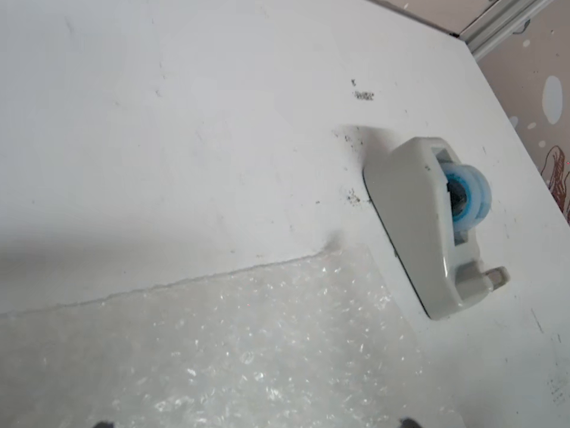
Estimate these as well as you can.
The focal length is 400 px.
If I'm looking through this camera, how far away is the surface at 543,217?
A. 10 inches B. 20 inches
Answer:
B
If I'm looking through this camera, how far away is the surface at 305,425?
A. 8 inches B. 14 inches
Answer:
A
If I'm looking through this camera, how far away is the surface at 87,0?
A. 3 inches B. 5 inches C. 9 inches D. 15 inches
Answer:
C
If I'm looking through this camera, how far away is the surface at 3,306?
A. 26 inches B. 12 inches C. 6 inches D. 57 inches
Answer:
C
If I'm looking through this camera, how far away is the surface at 181,244?
A. 8 inches B. 17 inches
Answer:
A
